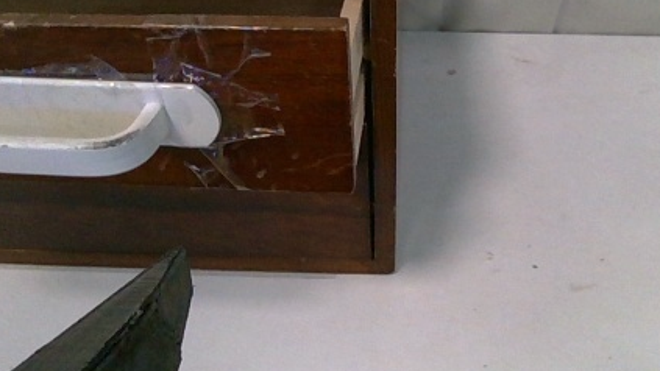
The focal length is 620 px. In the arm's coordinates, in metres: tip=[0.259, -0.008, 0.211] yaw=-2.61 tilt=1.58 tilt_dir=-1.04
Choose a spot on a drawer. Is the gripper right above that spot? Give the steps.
Drawer: at (283, 80)
Spot straight below the gripper: below the picture
Gap right in the picture: about -0.048 m
Gap up in the picture: about 0.142 m
Picture right, in the arm's axes = (cos(yaw), sin(yaw)) = (cos(-2.61), sin(-2.61)) = (-0.862, -0.507)
Picture up, in the arm's axes = (-sin(yaw), cos(yaw)) = (0.507, -0.862)
Move = gap right * picture right + gap up * picture up = -0.048 * (-0.862, -0.507) + 0.142 * (0.507, -0.862) = (0.113, -0.098) m
Goal = tip + move = (0.259, -0.008) + (0.113, -0.098) = (0.372, -0.106) m
Distance to move = sqrt(0.113^2 + (-0.098)^2) = 0.150 m
Lined up (within 0.02 m)? 0.150 >= 0.02, so no
